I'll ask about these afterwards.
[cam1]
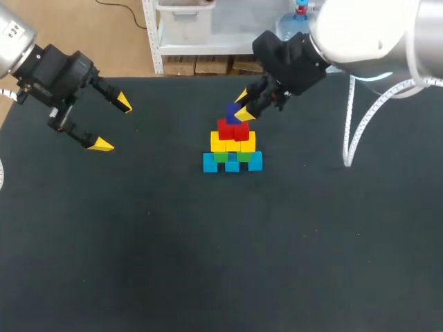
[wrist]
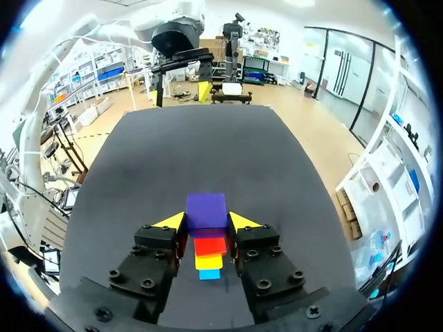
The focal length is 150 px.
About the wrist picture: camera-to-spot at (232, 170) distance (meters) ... 0.35
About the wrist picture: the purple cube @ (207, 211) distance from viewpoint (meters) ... 0.10
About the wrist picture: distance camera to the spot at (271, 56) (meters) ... 3.30
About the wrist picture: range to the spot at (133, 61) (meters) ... 2.94
